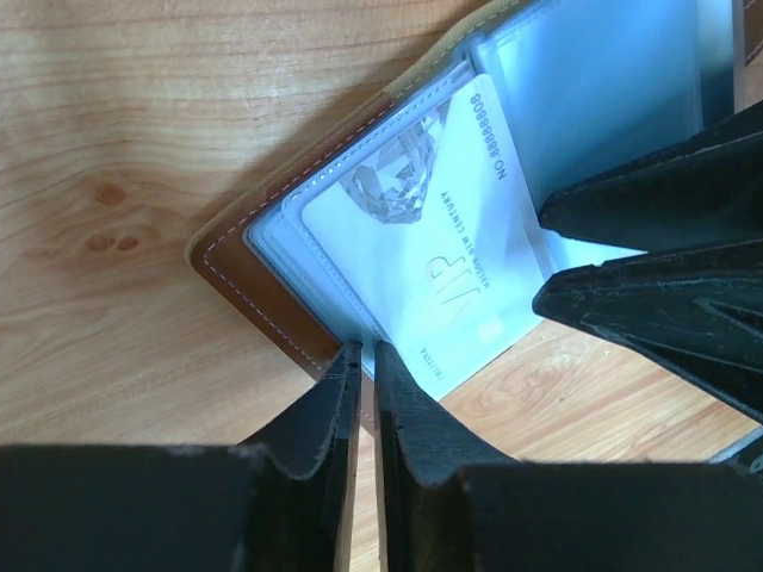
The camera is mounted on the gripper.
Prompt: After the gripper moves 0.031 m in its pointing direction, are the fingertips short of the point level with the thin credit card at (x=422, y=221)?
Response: no

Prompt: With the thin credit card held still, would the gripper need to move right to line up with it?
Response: yes

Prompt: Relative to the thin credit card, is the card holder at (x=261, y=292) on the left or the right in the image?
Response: left

